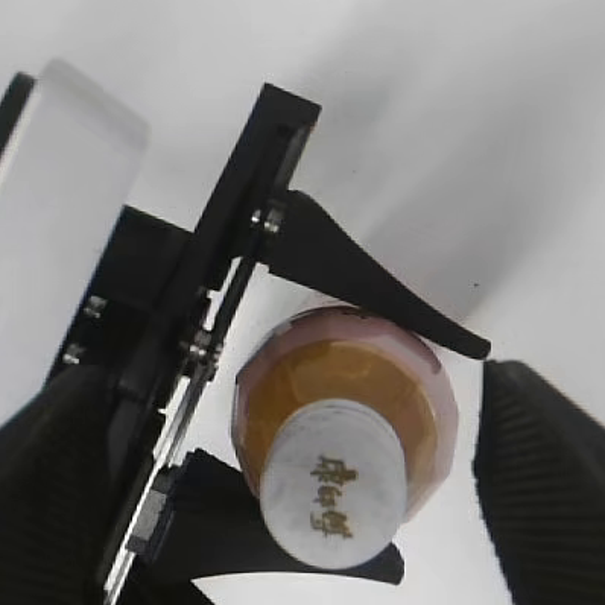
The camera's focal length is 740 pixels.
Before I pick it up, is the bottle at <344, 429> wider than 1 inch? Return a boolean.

True

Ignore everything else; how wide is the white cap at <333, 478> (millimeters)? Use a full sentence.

The true width of the white cap at <333, 478> is 29 millimeters.

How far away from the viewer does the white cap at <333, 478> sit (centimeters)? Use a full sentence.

From the lens, the white cap at <333, 478> is about 14 centimeters away.

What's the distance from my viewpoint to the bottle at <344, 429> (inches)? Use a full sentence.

In camera coordinates, the bottle at <344, 429> has a depth of 6 inches.

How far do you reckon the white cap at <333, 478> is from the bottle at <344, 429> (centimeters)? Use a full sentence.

In the real scene, the white cap at <333, 478> and the bottle at <344, 429> are separated by 1 centimeter, point to point.

